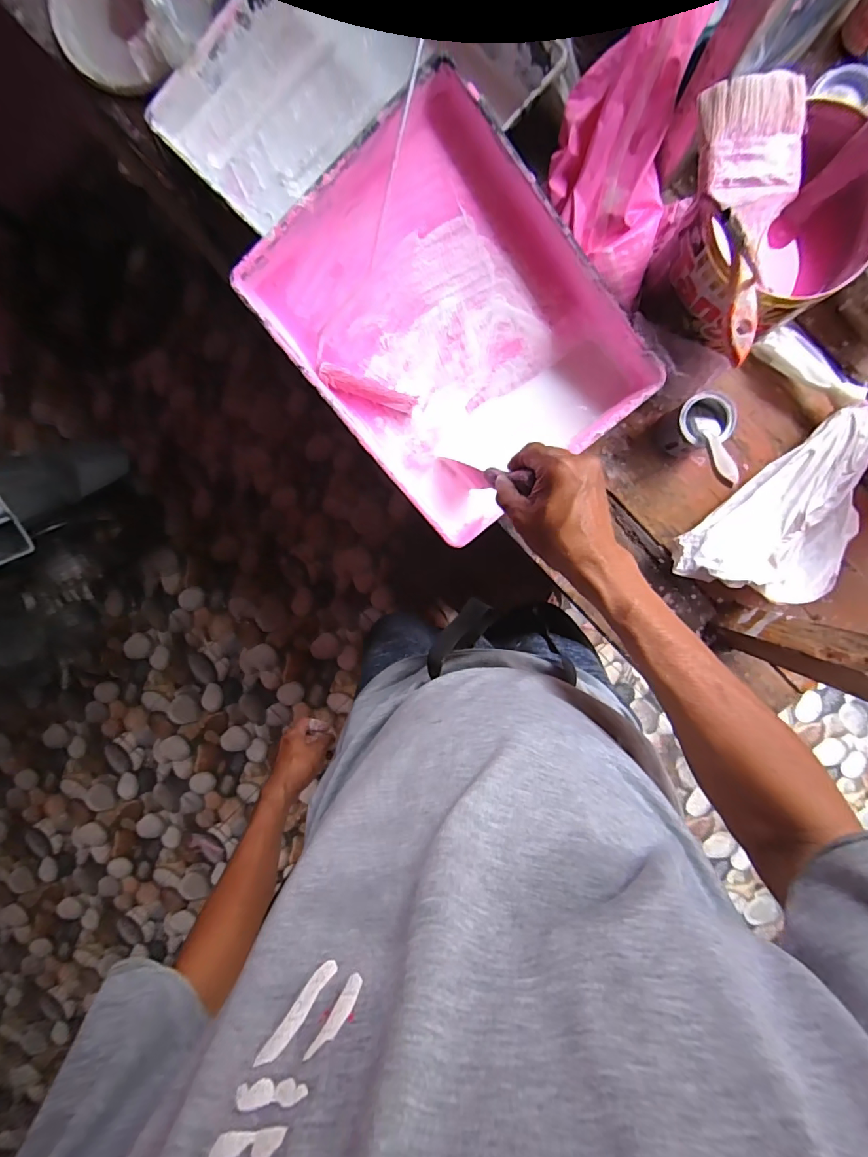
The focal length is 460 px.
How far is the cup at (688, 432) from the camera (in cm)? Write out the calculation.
Edges: (654, 435), (735, 411)
True span across the view ≈ 9.4 cm
Span in the image = √((735 - 654)² + (435 - 411)²) = 84 px
Depth = focal length · true span / span in the image = 460 · 9.4 / 84 = 51.5 cm
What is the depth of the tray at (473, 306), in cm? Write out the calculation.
Edges: (345, 152), (585, 450)
True span across the view ≈ 40.3 cm
Span in the image = √((585 - 345)² + (450 - 152)²) = 383 px
Depth = focal length · true span / span in the image = 460 · 40.3 / 383 = 48.4 cm
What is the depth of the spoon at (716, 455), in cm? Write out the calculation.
Edges: (702, 417), (734, 487)
True span across the view ≈ 7.7 cm
Span in the image = √((734 - 702)² + (487 - 417)²) = 77 px
Depth = focal length · true span / span in the image = 460 · 7.7 / 77 = 46.0 cm
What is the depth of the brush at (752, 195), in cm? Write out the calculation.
Edges: (745, 75), (739, 364)
True span across the view ≈ 22.7 cm
Span in the image = √((745 - 739)² + (364 - 75)²) = 289 px
Depth = focal length · true span / span in the image = 460 · 22.7 / 289 = 36.1 cm
